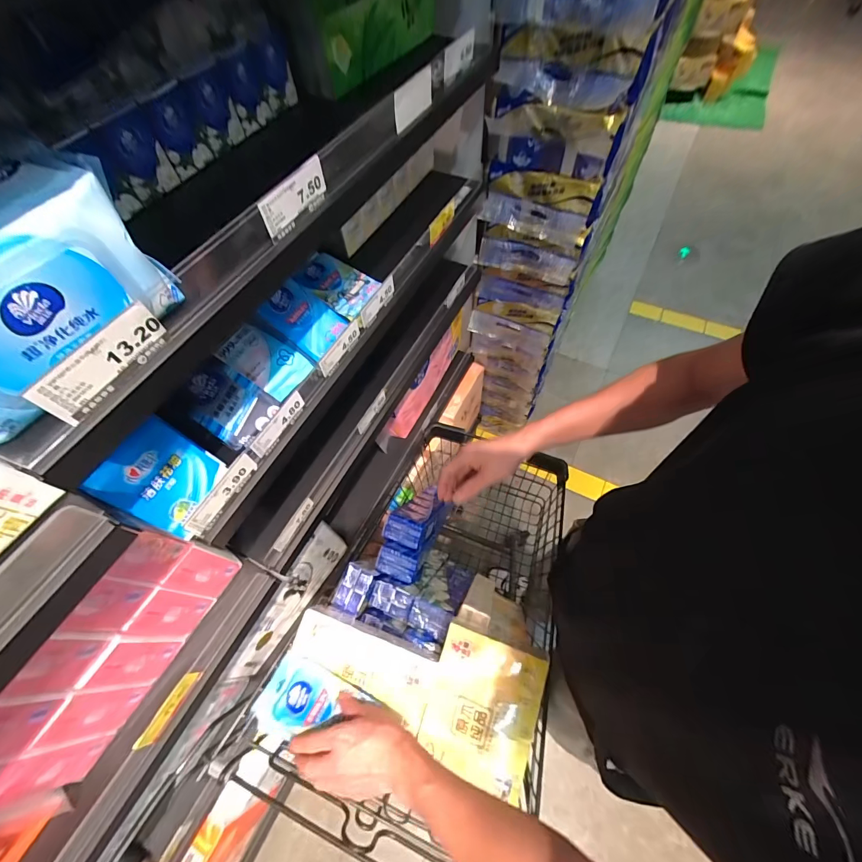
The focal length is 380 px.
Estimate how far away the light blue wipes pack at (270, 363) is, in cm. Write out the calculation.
Edges: (231, 336), (299, 385)
Actual size: about 11.4 cm
Apparent size = sqrt((299 - 231)^2 + (385 - 336)^2) = 84 px
Depth = focal length * actual size / apparent size = 380 * 11.4 / 84 = 51.6 cm
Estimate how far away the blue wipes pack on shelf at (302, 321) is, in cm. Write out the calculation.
Edges: (270, 296), (333, 344)
Actual size: about 11.1 cm
Apparent size = sqrt((333 - 270)^2 + (344 - 296)^2) = 79 px
Depth = focal length * actual size / apparent size = 380 * 11.1 / 79 = 53.4 cm
